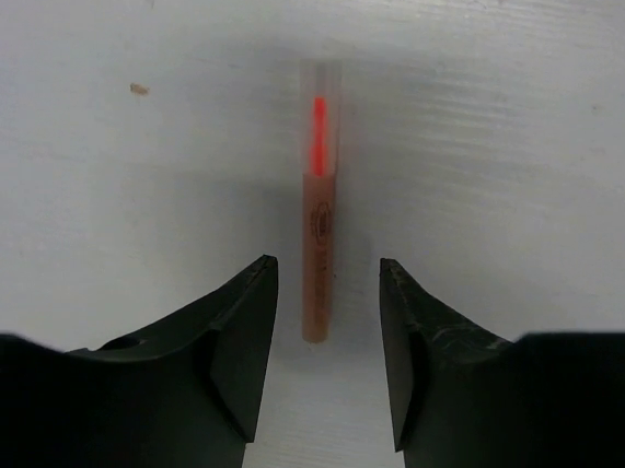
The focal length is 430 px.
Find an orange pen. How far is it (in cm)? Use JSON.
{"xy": [320, 73], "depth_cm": 14.6}
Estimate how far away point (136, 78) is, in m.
0.152
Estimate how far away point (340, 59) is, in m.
0.144
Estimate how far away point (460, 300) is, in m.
0.179
